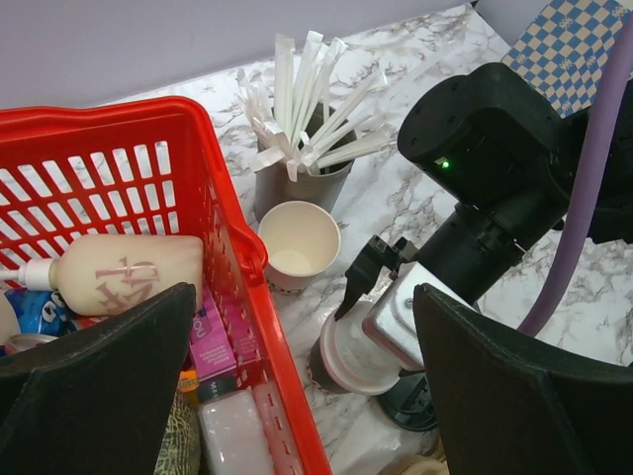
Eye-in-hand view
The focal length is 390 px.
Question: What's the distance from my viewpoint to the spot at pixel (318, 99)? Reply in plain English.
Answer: Looking through the camera, the spot at pixel (318, 99) is about 42.8 centimetres away.

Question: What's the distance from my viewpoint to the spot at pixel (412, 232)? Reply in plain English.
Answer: Looking through the camera, the spot at pixel (412, 232) is about 57.2 centimetres away.

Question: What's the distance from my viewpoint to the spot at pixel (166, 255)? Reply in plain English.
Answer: Looking through the camera, the spot at pixel (166, 255) is about 36.1 centimetres away.

